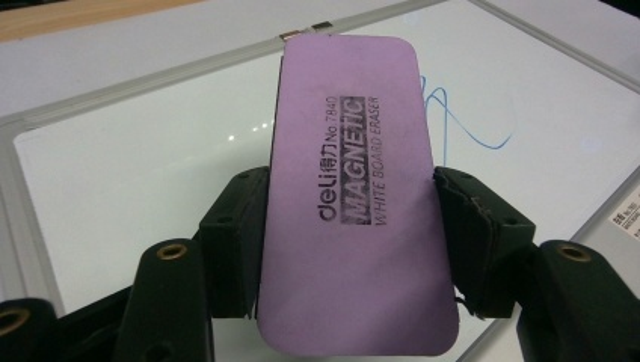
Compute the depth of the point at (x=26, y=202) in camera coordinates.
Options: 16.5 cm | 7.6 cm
16.5 cm
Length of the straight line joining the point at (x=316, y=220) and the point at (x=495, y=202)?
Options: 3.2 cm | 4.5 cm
4.5 cm
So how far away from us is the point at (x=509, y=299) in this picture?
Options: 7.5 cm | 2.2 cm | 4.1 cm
7.5 cm
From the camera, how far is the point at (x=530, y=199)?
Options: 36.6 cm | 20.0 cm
20.0 cm
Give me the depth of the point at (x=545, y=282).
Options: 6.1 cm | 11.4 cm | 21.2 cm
6.1 cm
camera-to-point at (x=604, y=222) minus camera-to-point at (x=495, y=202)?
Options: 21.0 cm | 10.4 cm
10.4 cm
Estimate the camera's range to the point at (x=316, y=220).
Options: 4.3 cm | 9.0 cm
9.0 cm
